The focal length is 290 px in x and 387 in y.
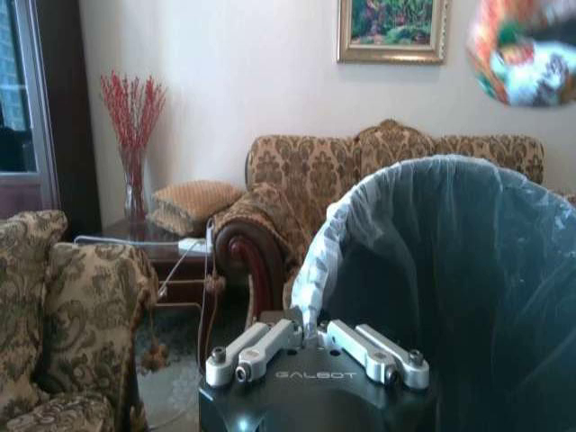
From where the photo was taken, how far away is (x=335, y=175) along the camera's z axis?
1.96 meters

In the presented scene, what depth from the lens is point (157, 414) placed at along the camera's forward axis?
4.230ft

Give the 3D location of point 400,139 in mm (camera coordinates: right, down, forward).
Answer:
(756, -419, 2030)

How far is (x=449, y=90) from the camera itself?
2257 mm

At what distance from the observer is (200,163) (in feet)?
7.24

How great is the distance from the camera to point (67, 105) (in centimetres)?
185.7

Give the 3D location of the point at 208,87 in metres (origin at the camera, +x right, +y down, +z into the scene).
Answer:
(-0.609, -0.726, 2.149)

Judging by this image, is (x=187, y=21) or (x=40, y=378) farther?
(x=187, y=21)

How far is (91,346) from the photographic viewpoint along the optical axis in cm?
79.7

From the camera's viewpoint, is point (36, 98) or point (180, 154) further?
point (180, 154)

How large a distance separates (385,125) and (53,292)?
2.02m

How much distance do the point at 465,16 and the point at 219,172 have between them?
2.05m

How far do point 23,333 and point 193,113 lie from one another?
1.64 metres

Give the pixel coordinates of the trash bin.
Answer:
[450, 297]

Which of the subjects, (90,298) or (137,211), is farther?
(137,211)

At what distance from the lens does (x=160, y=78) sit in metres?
2.12

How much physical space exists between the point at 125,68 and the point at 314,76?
4.494 ft

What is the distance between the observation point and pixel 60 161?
70.85 inches
